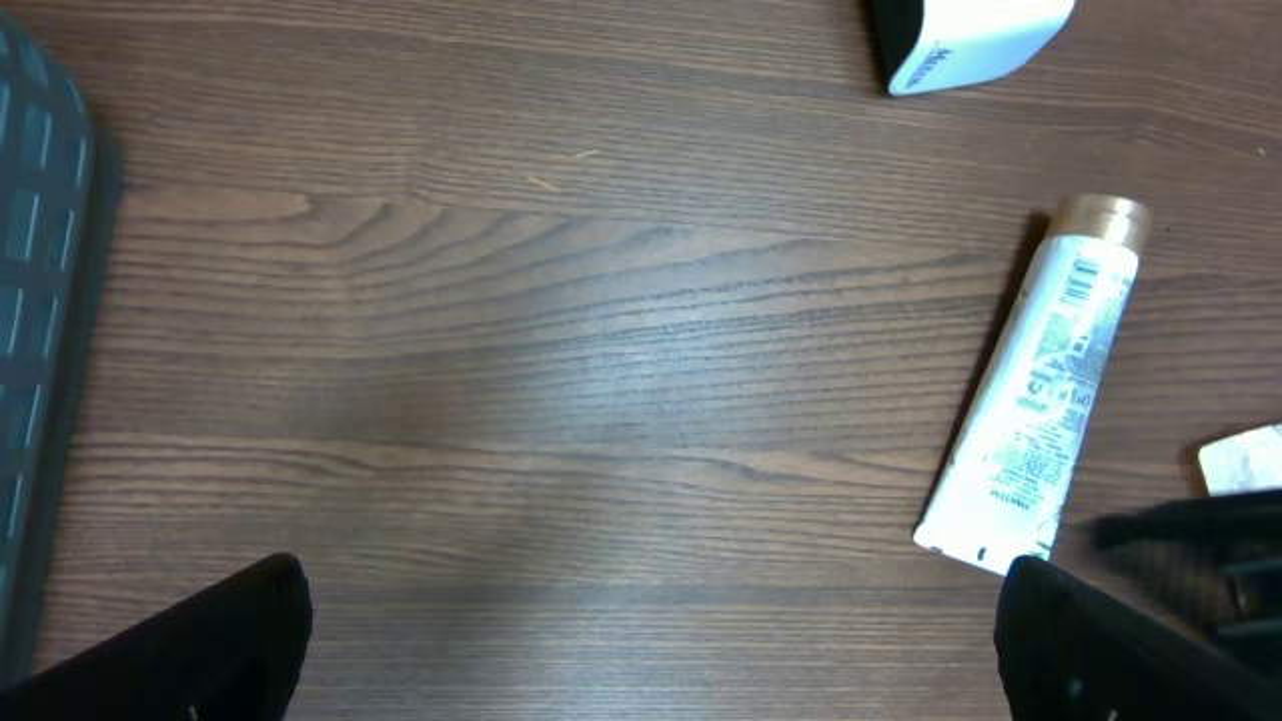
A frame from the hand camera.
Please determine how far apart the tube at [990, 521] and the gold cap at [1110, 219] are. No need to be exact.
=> 18 cm
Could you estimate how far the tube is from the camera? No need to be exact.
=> 35 cm
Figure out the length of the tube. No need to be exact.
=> 21 cm
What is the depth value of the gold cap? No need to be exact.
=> 35 cm
